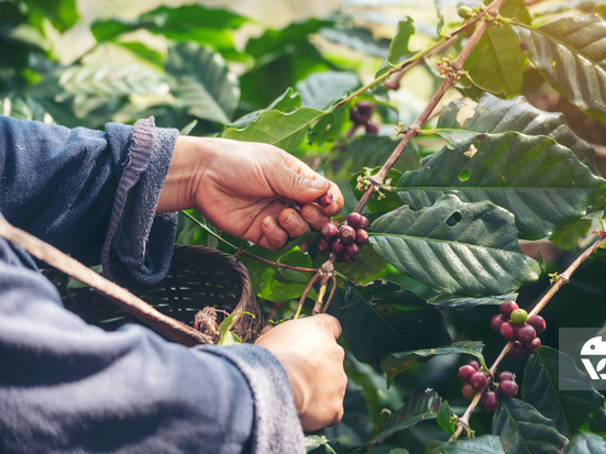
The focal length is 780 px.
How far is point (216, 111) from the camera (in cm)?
100.8
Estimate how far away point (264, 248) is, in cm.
79.9
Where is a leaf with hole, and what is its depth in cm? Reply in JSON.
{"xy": [509, 180], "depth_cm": 73.2}
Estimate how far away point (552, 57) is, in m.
0.792
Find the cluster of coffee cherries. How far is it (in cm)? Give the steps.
Pixel: (486, 385)
Endpoints: (458, 375), (515, 396)
Size in the image = sqrt((515 - 458)^2 + (396 - 375)^2) = 61 px
Actual size: about 5.2 cm
Distance from the camera = focal length * actual size / size in the image = 780 * 5.2 / 61 = 66.5 cm
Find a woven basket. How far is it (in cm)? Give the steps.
Pixel: (179, 295)
Endpoints: (63, 299), (252, 290)
Size in the image = sqrt((252 - 63)^2 + (299 - 290)^2) = 189 px
Actual size: about 19.2 cm
Distance from the camera = focal length * actual size / size in the image = 780 * 19.2 / 189 = 79.2 cm
